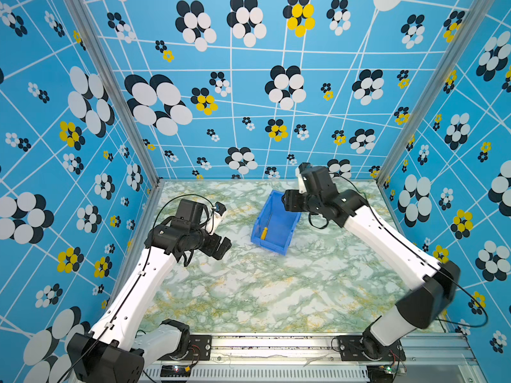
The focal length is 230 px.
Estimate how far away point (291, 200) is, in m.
0.692
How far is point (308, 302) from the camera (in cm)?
84.2
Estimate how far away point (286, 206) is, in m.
0.716
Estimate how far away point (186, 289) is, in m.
0.876
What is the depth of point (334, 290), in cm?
87.1
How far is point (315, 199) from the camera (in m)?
0.621
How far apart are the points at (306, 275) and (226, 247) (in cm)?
39.4
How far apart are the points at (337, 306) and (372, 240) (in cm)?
44.6
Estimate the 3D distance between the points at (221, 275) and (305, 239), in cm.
38.0
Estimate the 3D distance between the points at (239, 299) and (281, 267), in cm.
20.6
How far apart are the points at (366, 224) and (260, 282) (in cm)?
51.2
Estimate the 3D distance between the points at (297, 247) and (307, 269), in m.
0.100
